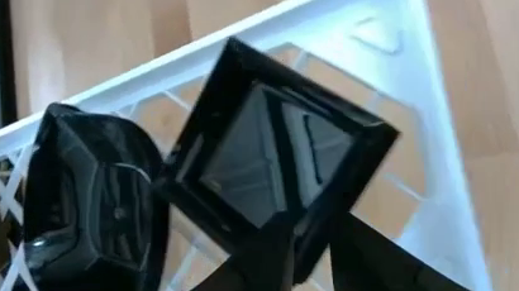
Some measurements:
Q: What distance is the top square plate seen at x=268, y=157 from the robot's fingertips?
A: ~1.6 inches
